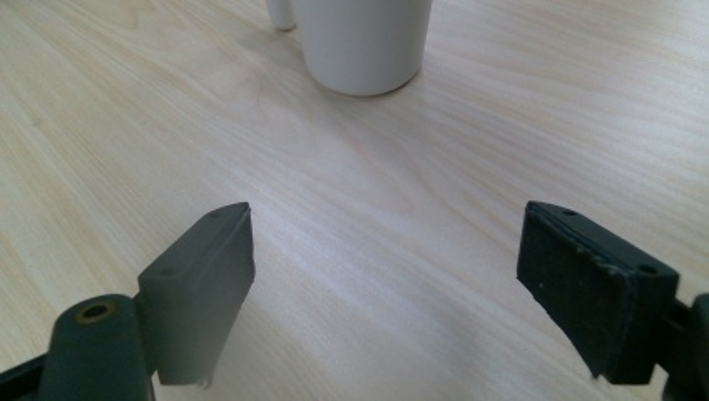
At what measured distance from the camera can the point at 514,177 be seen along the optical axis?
6.87 inches

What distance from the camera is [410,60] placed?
0.636ft

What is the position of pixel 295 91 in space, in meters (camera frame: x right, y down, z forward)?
(-0.035, -0.064, 0.214)

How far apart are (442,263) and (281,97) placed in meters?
0.131

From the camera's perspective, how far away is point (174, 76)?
229mm

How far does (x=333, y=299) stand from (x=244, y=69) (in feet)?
0.517

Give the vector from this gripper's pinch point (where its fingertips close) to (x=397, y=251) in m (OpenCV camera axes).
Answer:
(0.010, 0.016, 0.046)

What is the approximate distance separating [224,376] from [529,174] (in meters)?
0.160

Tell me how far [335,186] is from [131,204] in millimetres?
103

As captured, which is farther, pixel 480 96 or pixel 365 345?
pixel 480 96

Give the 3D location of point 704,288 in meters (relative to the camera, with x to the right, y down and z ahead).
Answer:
(0.139, 0.035, 0.144)

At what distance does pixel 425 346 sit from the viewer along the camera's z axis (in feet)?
0.454

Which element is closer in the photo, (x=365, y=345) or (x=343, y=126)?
(x=365, y=345)

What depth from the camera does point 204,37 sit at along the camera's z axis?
24.7 cm

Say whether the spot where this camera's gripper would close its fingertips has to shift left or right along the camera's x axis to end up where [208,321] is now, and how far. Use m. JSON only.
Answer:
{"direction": "left", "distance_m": 0.038}

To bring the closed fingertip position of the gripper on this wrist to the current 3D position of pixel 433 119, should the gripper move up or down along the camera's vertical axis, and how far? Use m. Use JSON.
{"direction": "up", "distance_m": 0.050}

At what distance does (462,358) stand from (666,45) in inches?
8.83

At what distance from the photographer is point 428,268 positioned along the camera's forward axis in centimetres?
15.4

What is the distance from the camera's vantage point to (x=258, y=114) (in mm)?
206

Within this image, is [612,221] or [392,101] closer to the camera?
[612,221]

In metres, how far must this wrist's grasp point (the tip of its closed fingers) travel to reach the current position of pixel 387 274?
0.049

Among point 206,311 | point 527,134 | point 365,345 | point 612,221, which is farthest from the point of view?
point 527,134

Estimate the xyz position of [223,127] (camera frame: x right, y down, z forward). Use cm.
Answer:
(-7.3, -4.0, 20.2)

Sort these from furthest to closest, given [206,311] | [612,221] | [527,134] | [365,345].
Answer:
[527,134] > [612,221] > [365,345] > [206,311]

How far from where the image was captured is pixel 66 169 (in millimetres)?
195

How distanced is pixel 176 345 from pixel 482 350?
0.111 meters

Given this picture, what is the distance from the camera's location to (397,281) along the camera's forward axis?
152 millimetres
